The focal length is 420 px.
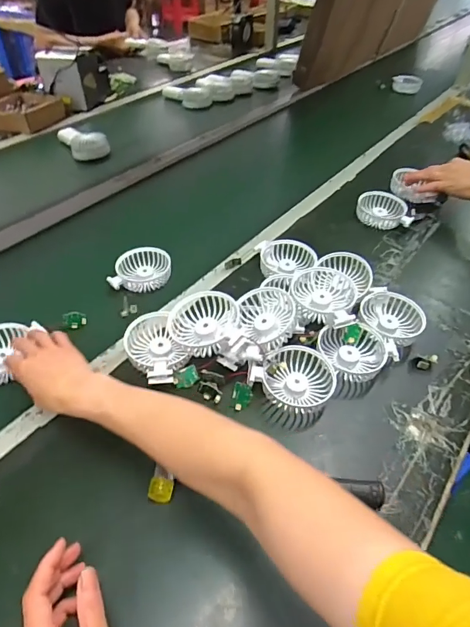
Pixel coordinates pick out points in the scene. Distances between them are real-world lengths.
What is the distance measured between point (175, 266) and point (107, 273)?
0.368 ft

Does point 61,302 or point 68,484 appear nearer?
point 68,484

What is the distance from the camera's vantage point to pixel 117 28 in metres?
1.631

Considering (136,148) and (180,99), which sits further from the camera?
(180,99)

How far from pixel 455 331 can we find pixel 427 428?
0.182 metres

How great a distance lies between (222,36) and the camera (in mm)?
1762

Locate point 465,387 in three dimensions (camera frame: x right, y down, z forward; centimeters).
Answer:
(30.2, 9.6, 54.7)

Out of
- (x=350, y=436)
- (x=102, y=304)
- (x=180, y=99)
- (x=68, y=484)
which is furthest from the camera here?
(x=180, y=99)

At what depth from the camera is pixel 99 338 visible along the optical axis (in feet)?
2.002

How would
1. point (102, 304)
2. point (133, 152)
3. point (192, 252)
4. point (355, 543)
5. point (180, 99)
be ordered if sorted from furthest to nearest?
point (180, 99), point (133, 152), point (192, 252), point (102, 304), point (355, 543)

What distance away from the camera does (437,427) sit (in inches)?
19.65

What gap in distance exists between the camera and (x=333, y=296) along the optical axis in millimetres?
588

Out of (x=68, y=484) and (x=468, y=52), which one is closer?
(x=68, y=484)

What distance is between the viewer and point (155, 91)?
1304mm

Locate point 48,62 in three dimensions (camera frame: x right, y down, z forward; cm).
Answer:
(-50.5, -67.8, 113.0)

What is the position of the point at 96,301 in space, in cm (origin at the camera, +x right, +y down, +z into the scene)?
(-21.7, -1.9, 65.3)

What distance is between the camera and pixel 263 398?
51.3 centimetres

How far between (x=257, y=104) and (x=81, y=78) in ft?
1.716

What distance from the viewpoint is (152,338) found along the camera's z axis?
1.838ft

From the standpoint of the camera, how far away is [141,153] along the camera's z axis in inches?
42.47

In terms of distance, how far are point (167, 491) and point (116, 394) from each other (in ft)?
0.374

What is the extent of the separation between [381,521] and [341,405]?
0.880 ft

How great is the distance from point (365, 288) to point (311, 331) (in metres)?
0.115
